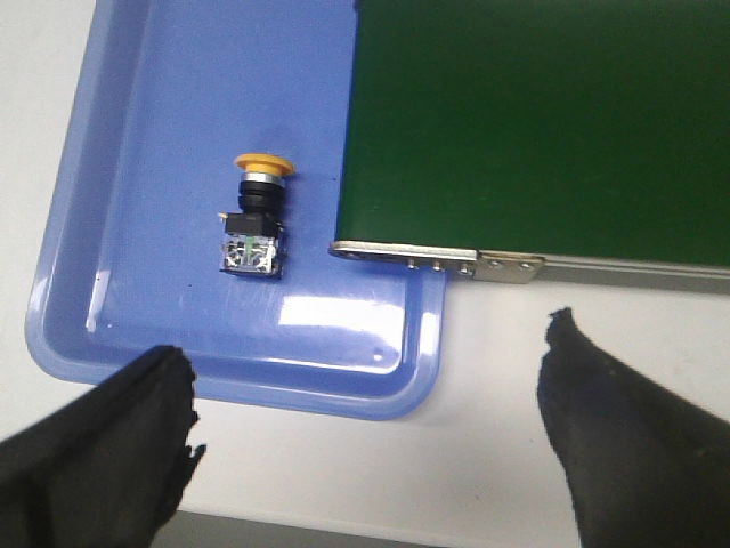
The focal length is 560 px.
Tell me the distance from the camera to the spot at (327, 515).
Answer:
about 33.1 cm
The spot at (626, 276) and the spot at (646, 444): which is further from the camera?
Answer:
the spot at (626, 276)
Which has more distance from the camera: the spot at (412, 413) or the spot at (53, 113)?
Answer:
the spot at (53, 113)
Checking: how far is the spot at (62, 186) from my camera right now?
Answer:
about 37.1 cm
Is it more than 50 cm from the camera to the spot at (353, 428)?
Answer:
no
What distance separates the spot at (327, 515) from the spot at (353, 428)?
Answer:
about 5.1 cm
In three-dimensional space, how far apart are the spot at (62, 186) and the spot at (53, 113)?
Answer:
about 8.0 cm
